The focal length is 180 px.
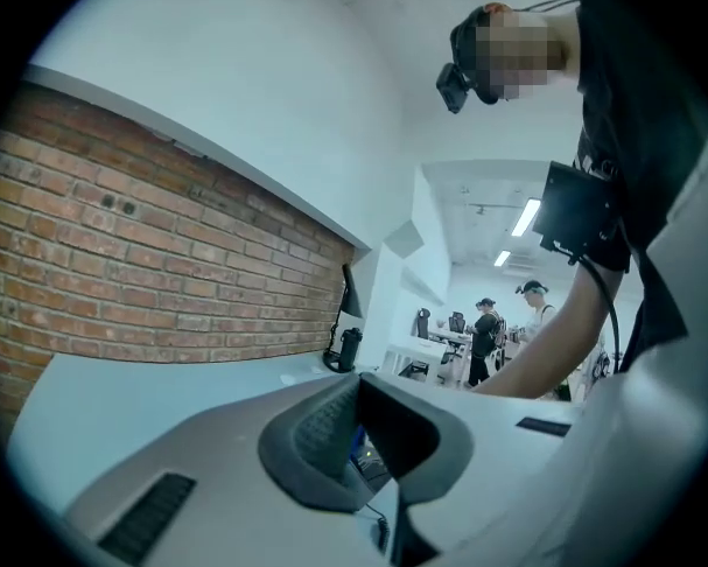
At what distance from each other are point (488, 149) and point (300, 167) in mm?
1278

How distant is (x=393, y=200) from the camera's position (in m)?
1.076

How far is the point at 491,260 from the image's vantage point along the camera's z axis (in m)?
4.520

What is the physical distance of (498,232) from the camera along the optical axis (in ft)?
10.884

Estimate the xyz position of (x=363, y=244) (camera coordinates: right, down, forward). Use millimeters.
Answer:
(54, -230, 1017)

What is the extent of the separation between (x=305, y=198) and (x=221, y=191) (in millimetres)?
296

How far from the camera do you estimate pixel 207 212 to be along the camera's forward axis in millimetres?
455

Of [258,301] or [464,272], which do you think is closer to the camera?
[258,301]

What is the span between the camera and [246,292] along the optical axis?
0.614 meters

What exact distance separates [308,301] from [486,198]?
3405 millimetres

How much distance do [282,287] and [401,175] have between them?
105.2 cm

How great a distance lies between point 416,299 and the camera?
2.713 m

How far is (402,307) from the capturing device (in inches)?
87.12

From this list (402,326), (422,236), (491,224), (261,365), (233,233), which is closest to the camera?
(233,233)

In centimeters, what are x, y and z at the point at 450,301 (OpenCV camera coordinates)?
(285.4, 53.4, 477.9)

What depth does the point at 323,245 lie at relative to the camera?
919 millimetres

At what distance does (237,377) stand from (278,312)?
0.319m

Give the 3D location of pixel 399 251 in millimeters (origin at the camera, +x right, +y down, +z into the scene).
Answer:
(335, -238, 1262)

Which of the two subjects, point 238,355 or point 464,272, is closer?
point 238,355

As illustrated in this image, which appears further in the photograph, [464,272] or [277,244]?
[464,272]

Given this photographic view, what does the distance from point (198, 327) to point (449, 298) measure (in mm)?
5496

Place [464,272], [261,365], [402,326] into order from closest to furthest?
1. [261,365]
2. [402,326]
3. [464,272]

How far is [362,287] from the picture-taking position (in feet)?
3.559
